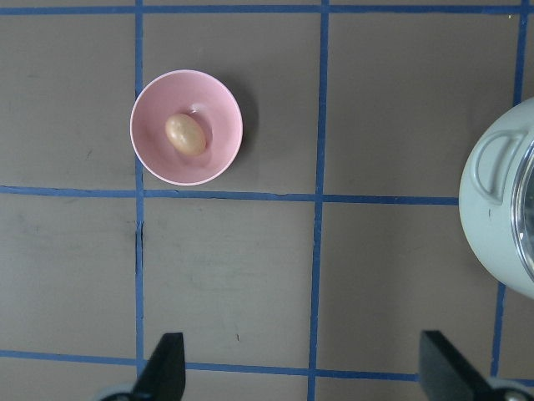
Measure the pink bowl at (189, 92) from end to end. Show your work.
Actual span ≈ 13.4 cm
Edges: (186, 70), (186, 185)
Apparent span = 185 - 70 = 115 px
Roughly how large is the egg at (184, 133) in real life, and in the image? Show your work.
Actual span ≈ 5.9 cm
Edges: (168, 117), (202, 151)
Apparent span = √((202 - 168)² + (151 - 117)²) = 48 px
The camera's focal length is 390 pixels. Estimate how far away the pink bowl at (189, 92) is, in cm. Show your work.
Depth = focal length · actual span / apparent span = 390 · 13.4 / 115 = 45.4 cm
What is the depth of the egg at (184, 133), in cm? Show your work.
Depth = focal length · actual span / apparent span = 390 · 5.9 / 48 = 47.9 cm
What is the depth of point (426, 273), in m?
0.504
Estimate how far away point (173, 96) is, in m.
0.482
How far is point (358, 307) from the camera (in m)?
0.514
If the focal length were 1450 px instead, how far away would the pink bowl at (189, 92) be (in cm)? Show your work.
Depth = focal length · actual span / apparent span = 1450 · 13.4 / 115 = 169.0 cm
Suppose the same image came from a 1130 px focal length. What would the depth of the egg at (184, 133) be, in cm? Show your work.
Depth = focal length · actual span / apparent span = 1130 · 5.9 / 48 = 138.9 cm
